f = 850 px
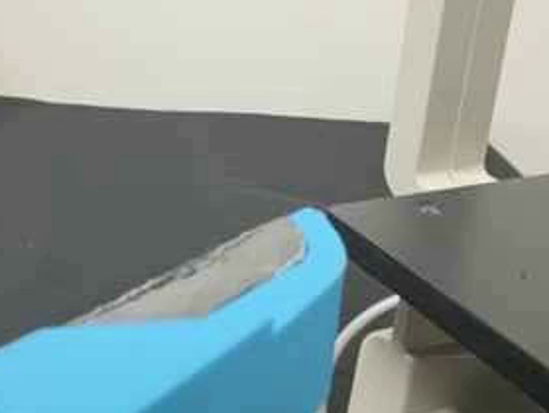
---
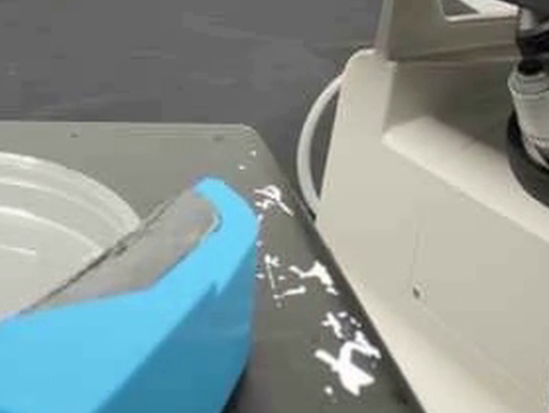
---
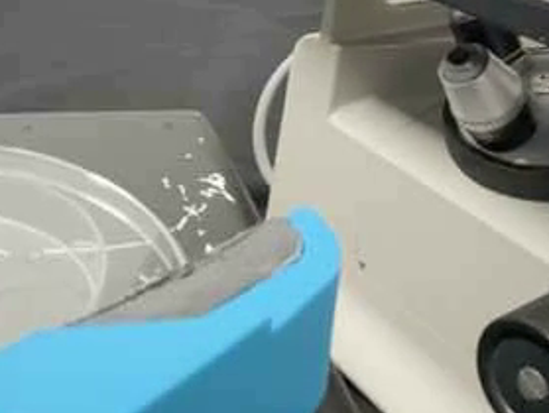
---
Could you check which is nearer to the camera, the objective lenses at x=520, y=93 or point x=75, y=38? objective lenses at x=520, y=93
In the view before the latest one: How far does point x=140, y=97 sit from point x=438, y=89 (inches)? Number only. 9.7
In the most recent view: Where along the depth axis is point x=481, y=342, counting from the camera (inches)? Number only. 11.0
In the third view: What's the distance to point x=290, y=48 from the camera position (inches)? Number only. 27.0
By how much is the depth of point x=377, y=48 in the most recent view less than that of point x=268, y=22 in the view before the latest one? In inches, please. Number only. 12.5
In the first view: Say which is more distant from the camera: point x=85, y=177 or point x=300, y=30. point x=300, y=30
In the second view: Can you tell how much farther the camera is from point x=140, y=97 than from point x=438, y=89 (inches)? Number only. 7.5
